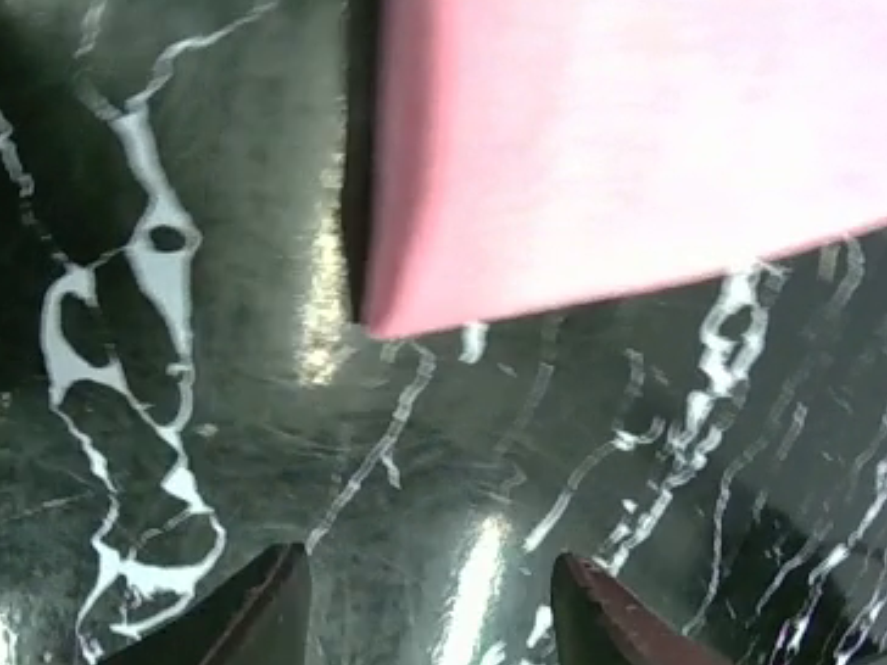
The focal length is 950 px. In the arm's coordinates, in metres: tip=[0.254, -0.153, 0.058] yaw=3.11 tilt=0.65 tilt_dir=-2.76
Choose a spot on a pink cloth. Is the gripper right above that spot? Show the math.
Pink cloth: at (673, 69)
Where the gripper would land: (281, 422)
Error right in the picture ≈ 0.077 m
Error up in the picture ≈ 0.058 m
Picture right, in the arm's axes = (cos(yaw), sin(yaw)) = (cos(3.11), sin(3.11)) = (-1.000, 0.032)
Picture up, in the arm's axes = (-sin(yaw), cos(yaw)) = (-0.032, -1.000)
Move = error right × picture right + error up × picture up = 0.077 × (-1.000, 0.032) + 0.058 × (-0.032, -1.000) = (-0.079, -0.056) m
Target = tip + move = (0.254, -0.153) + (-0.079, -0.056) = (0.175, -0.209) m
Length of the move = √((-0.079)² + (-0.056)²) = 0.097 m
Lined up (within 0.02 m)? 0.097 ≥ 0.02, so no
